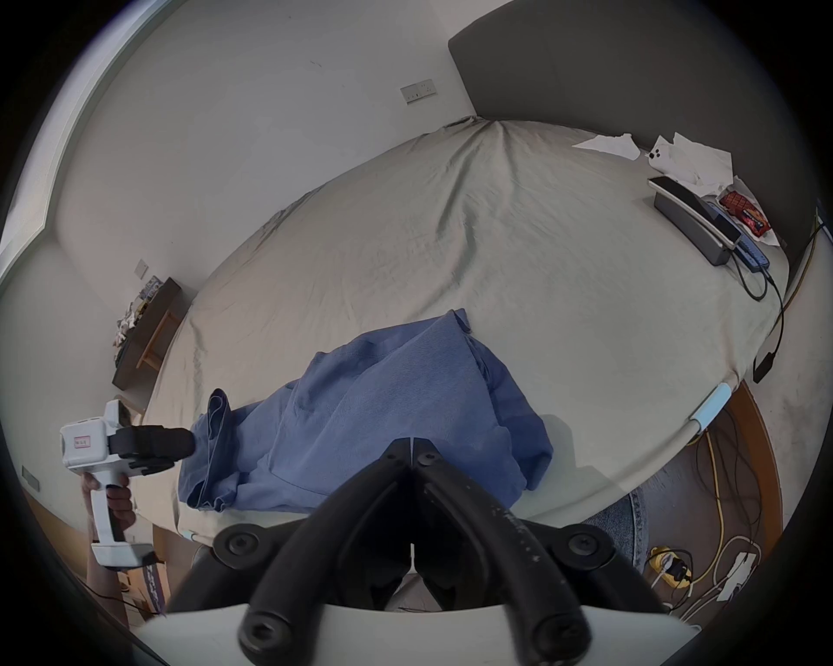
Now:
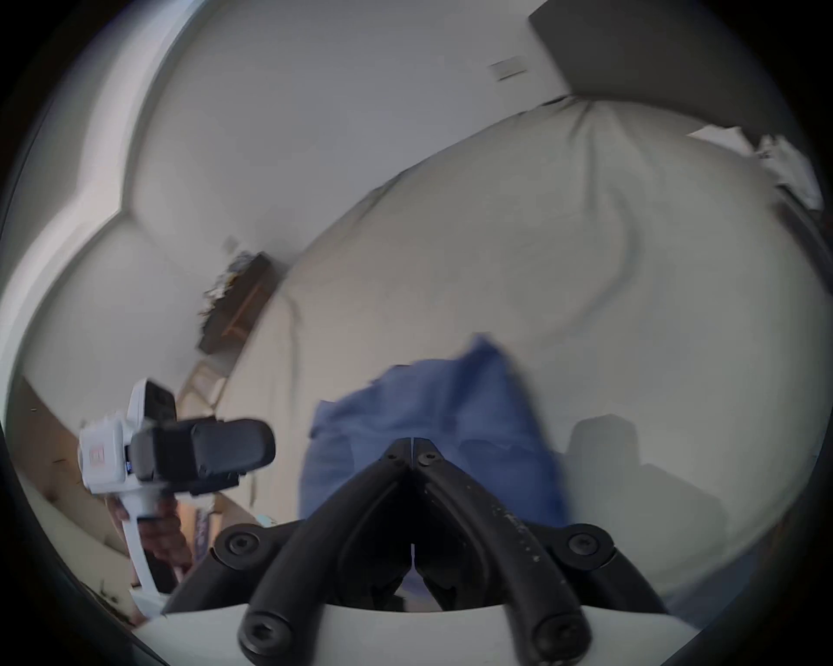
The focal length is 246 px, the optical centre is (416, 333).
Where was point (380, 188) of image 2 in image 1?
[283, 211]
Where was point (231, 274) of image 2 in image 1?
[141, 301]
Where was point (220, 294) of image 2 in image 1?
[132, 323]
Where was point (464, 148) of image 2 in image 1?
[361, 172]
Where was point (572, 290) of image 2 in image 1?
[406, 301]
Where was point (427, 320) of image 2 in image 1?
[296, 337]
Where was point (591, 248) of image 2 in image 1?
[431, 263]
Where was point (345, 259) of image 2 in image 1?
[243, 284]
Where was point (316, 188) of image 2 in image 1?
[223, 211]
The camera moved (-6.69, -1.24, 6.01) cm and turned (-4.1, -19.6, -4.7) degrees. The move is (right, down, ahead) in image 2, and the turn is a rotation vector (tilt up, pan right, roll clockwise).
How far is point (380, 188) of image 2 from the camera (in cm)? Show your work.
Match in image 1: (283, 211)
Lens distortion: too large to triangulate
Depth by eye: about 118.4 cm
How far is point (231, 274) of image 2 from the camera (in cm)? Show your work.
Match in image 1: (141, 301)
Lens distortion: too large to triangulate
Depth by eye: about 152.5 cm
